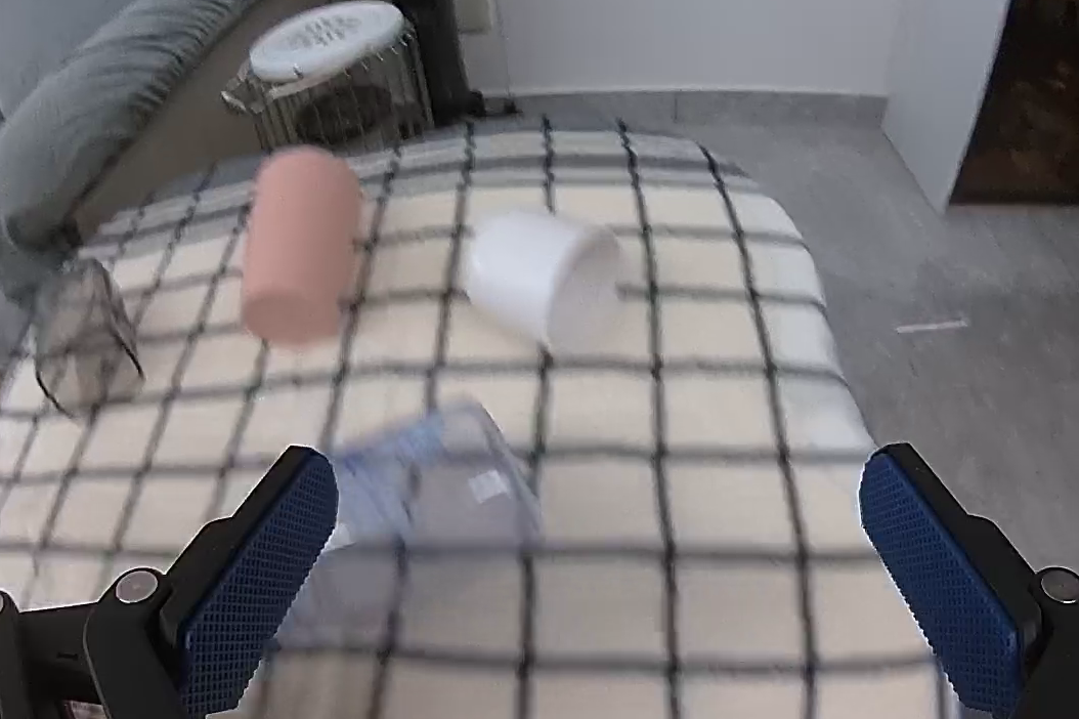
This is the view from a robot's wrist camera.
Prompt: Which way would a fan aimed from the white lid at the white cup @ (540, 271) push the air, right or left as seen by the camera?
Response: right

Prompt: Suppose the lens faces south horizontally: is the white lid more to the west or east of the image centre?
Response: east

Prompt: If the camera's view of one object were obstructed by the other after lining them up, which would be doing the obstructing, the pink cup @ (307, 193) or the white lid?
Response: the pink cup

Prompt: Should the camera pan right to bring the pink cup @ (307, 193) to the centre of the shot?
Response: no

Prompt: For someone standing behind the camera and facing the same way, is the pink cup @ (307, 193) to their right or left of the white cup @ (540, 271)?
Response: left

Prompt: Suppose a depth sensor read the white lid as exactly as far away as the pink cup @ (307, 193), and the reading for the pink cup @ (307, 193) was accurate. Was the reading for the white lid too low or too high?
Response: too low

